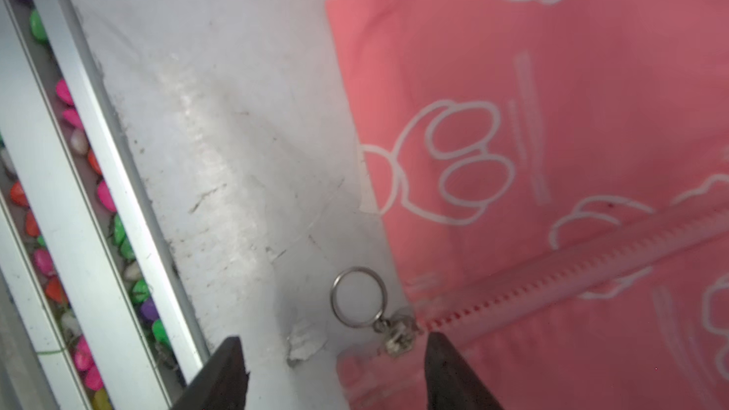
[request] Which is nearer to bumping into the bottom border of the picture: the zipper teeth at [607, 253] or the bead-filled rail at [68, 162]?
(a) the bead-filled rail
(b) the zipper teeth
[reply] (b)
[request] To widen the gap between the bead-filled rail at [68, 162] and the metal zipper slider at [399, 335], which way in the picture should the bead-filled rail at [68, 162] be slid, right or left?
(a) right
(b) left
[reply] (b)
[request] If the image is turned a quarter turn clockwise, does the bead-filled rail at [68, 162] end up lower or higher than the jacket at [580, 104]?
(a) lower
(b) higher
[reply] (b)
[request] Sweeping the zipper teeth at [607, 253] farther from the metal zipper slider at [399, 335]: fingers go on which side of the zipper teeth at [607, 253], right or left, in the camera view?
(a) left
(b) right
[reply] (a)
